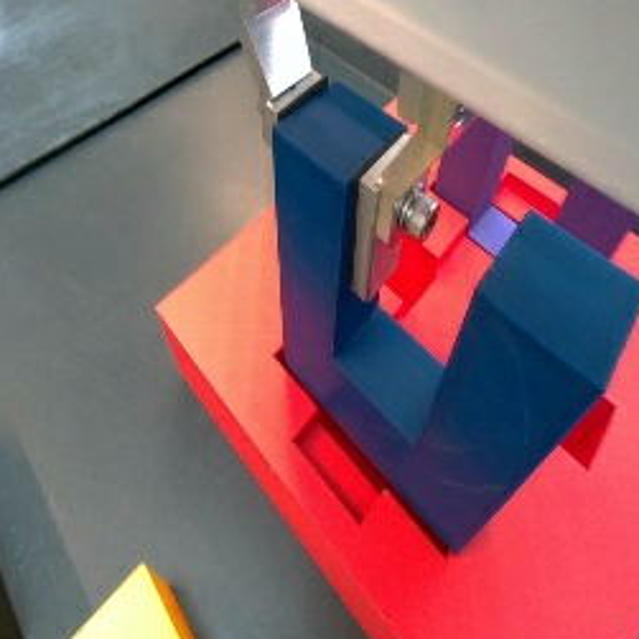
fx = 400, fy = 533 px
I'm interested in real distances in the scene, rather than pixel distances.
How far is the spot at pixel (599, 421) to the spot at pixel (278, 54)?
19.8 cm
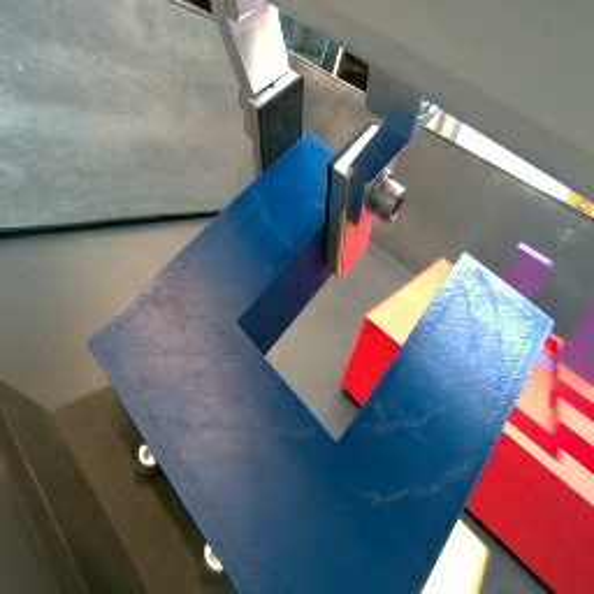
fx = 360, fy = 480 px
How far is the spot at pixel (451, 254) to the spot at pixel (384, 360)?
30.4 cm
